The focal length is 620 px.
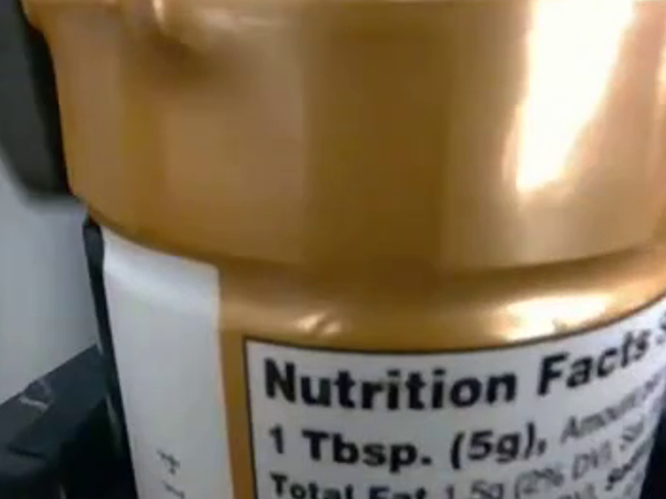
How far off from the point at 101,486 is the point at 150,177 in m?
0.039

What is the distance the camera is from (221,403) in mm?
54

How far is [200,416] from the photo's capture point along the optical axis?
5.5cm

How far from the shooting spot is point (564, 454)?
5.6cm

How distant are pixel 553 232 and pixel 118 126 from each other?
36 millimetres

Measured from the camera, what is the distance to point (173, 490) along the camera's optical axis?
61 millimetres

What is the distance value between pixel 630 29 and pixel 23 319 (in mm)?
356

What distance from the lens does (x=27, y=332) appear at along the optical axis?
0.333m

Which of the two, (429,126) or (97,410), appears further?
(97,410)

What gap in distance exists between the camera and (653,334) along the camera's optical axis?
0.057m

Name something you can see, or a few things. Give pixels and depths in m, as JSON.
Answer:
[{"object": "gold-lid jar", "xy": [397, 177], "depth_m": 0.047}]

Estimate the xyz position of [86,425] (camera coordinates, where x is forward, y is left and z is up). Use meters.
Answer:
(0.064, 0.026, -0.019)

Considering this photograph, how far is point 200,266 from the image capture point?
0.170ft

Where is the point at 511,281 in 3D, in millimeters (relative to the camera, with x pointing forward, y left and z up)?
(51, -14, -3)

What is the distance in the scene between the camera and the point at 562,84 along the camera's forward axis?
0.045 meters
